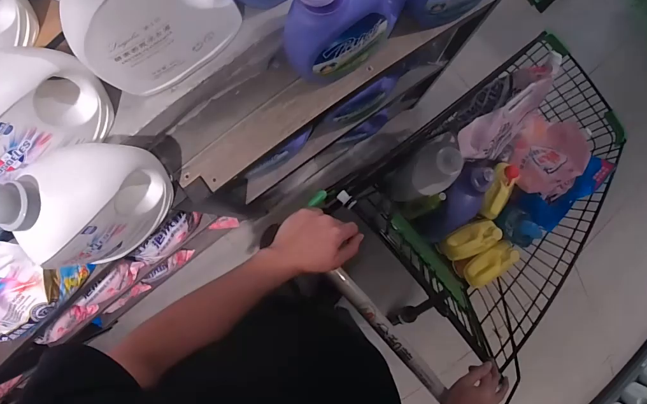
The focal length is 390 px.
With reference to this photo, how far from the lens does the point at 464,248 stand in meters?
0.94

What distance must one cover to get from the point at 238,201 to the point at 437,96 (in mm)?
931

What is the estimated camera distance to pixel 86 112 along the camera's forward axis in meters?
0.49

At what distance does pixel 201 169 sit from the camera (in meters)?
0.66

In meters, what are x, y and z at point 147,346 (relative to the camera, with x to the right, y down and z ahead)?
(-0.185, 0.153, 0.366)

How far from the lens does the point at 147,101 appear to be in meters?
0.57

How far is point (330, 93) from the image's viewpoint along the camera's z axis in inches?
27.25

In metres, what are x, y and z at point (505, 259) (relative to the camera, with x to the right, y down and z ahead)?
(0.464, 0.128, 0.902)

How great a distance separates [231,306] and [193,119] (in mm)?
375

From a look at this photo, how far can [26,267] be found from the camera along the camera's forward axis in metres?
0.46

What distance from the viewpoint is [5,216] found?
0.32 m

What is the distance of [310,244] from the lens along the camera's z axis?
53.4cm

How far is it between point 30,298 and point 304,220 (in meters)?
0.46

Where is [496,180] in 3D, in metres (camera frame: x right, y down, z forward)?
(0.430, -0.063, 0.900)

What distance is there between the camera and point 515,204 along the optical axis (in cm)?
92.9

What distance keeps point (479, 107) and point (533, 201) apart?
26.9 centimetres
